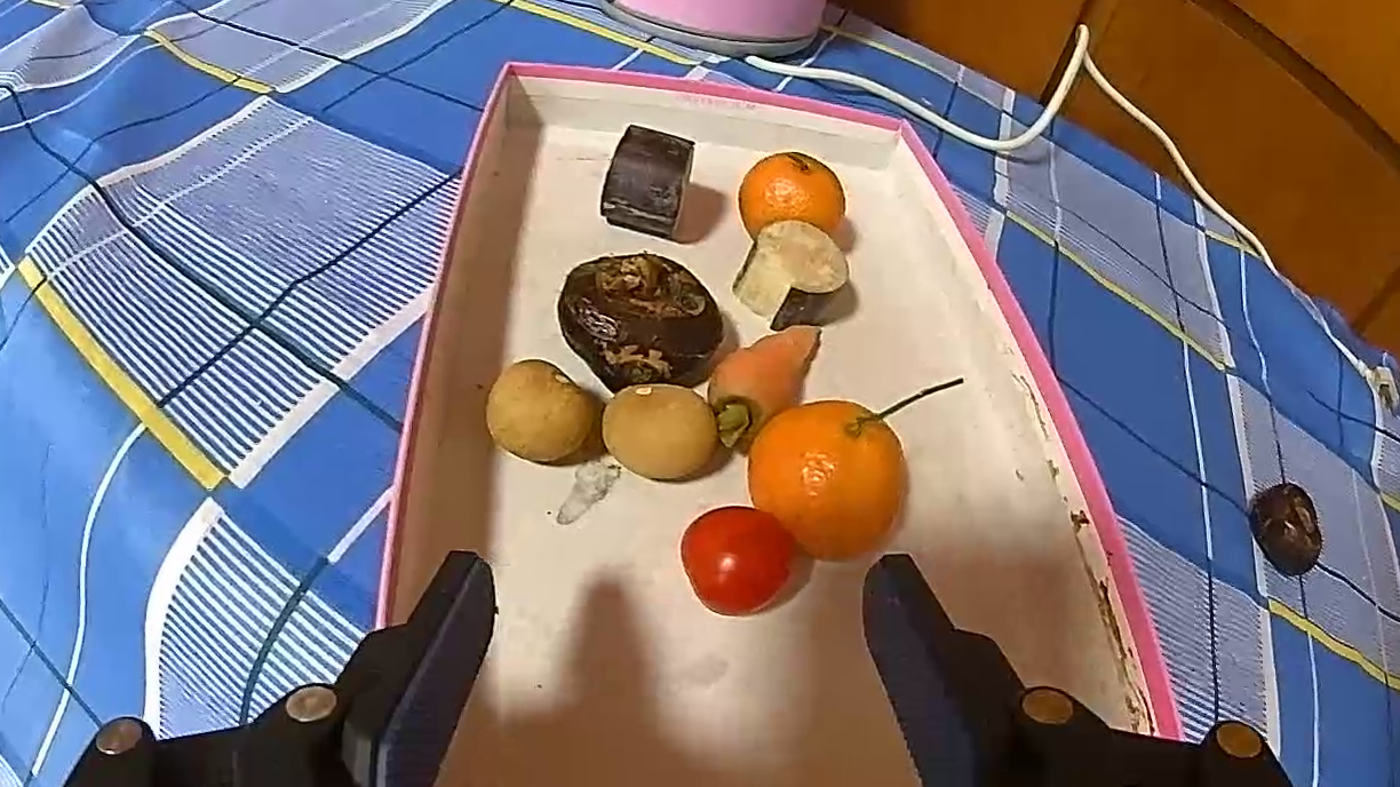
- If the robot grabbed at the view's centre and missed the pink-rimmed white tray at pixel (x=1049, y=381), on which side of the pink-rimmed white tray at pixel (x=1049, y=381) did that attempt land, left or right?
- left
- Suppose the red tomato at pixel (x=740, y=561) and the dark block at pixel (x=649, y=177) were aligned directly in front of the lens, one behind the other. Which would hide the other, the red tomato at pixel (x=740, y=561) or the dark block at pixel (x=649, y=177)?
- the red tomato
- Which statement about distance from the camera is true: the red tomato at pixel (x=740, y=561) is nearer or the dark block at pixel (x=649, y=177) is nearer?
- the red tomato is nearer
